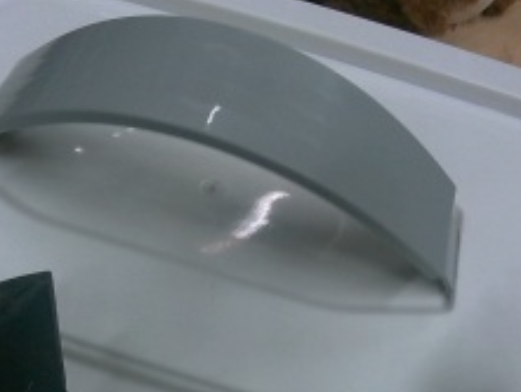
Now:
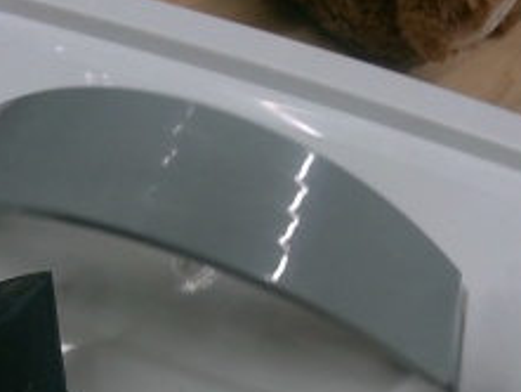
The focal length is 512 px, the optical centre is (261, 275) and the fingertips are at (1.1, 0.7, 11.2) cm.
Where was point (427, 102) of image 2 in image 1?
[427, 54]
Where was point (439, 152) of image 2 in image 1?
[437, 102]
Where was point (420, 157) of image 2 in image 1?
[419, 106]
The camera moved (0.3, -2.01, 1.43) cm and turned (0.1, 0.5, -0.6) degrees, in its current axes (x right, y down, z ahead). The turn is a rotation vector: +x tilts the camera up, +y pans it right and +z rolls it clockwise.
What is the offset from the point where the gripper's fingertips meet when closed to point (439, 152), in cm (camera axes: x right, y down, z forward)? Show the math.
Match in image 1: (437, 102)
Lens distortion: small
With the camera's turn undone = (437, 102) rotated by (-0.1, -0.5, 0.6) degrees = (434, 105)
Shift in y = 105 - 152 = -47 px
Pixels from centre = 105 - 275 = -170 px
Depth = (focal length * move down - pixels from centre * move ahead) / shift = (512 * (-2.01) - (-170) * 1.43) / (-47) = (-1029.12 - (-243.1)) / (-47) = -786.02 / (-47) = 16.7 cm
Right of the camera = (x - centre x) * depth / focal length = (439 - 261) * 16.7 / 512 = 5.8 cm
Down from the camera = (y - centre y) * depth / focal length = (152 - 275) * 16.7 / 512 = -4.0 cm
From the fingertips = (right, down, depth) - fingertips = (5.8, -4.0, 16.7) - (1.1, 0.7, 11.2) = (4.7, -4.7, 5.5) cm
Would the fingertips close on that exact spot? no
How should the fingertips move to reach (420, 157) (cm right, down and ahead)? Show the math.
Match in image 1: (419, 106)
Lens distortion: small
With the camera's turn undone = (419, 106) rotated by (-0.1, -0.5, 0.6) degrees = (416, 109)
Shift in y = 109 - 157 = -48 px
Pixels from centre = 109 - 275 = -166 px
Depth = (focal length * move down - pixels from centre * move ahead) / shift = (512 * (-2.01) - (-166) * 1.43) / (-48) = (-1029.12 - (-237.38)) / (-48) = -791.74 / (-48) = 16.5 cm
Right of the camera = (x - centre x) * depth / focal length = (420 - 261) * 16.5 / 512 = 5.1 cm
Down from the camera = (y - centre y) * depth / focal length = (157 - 275) * 16.5 / 512 = -3.8 cm
From the fingertips = (right, down, depth) - fingertips = (5.1, -3.8, 16.5) - (1.1, 0.7, 11.2) = (4.0, -4.5, 5.3) cm
Would the fingertips close on that exact spot? no
